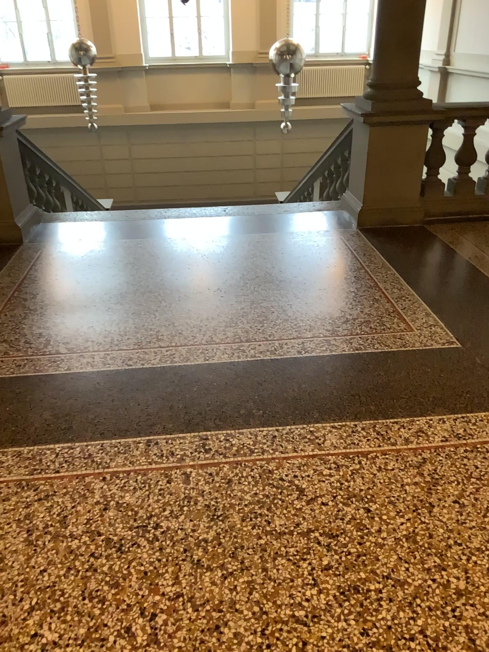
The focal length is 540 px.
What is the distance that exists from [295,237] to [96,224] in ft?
5.82

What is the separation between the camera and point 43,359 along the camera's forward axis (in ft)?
9.18

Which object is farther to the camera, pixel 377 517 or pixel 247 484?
pixel 247 484

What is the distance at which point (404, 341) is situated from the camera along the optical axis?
288 centimetres

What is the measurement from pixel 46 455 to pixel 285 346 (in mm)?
1298

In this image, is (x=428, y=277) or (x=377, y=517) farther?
(x=428, y=277)

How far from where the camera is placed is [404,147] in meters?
4.33

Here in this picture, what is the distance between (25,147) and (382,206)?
9.84 ft

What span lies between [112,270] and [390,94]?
253 centimetres

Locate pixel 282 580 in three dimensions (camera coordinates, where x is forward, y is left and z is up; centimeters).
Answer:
(163, -12, -79)

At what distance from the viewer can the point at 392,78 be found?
420 centimetres

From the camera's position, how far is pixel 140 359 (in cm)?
278

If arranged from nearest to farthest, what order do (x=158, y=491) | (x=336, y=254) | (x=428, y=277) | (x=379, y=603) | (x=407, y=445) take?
1. (x=379, y=603)
2. (x=158, y=491)
3. (x=407, y=445)
4. (x=428, y=277)
5. (x=336, y=254)

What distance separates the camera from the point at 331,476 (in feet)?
6.61

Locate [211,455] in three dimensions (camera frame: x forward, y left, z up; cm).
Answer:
(213, 13, -54)

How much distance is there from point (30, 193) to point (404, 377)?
144 inches

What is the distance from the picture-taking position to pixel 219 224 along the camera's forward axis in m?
4.80

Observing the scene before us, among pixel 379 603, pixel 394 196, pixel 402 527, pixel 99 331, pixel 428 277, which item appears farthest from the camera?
pixel 394 196

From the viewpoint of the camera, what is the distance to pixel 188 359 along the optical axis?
9.08 ft

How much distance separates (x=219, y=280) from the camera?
3674 millimetres

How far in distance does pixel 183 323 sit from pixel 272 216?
86.6 inches

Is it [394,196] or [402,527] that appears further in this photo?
[394,196]

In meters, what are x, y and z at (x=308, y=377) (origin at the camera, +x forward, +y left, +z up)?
(2.60, -0.31, -0.28)
